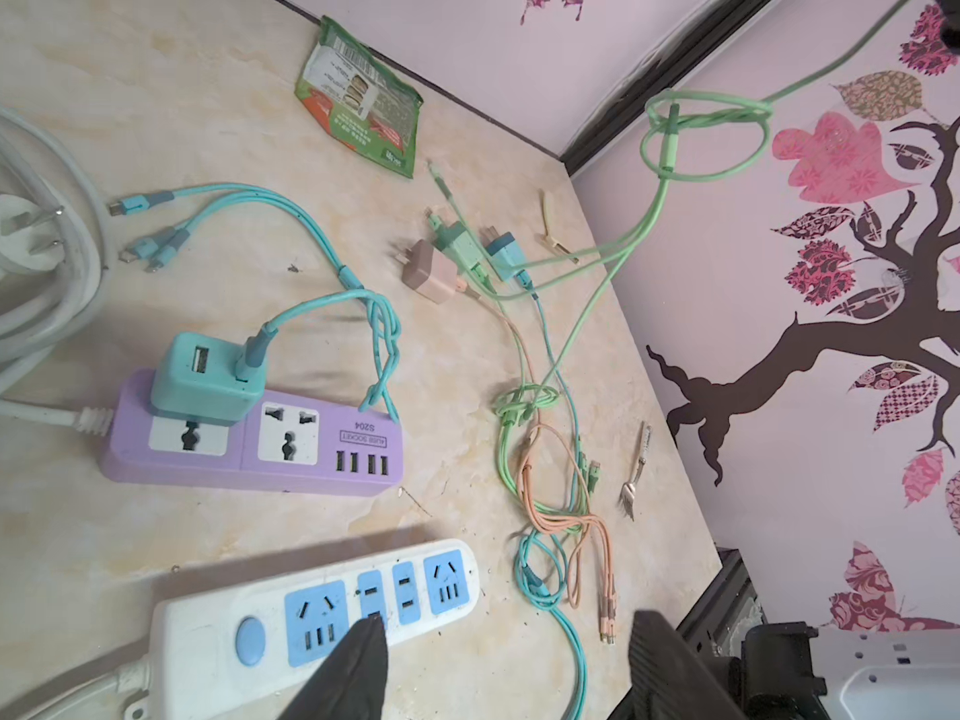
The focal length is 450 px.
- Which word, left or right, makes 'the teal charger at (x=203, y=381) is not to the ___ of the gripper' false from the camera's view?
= left
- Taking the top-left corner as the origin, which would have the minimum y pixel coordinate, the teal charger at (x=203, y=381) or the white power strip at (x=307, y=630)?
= the teal charger
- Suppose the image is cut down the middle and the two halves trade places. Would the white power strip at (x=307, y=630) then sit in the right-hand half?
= yes
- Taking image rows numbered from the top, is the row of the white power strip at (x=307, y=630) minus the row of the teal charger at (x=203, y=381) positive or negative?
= positive
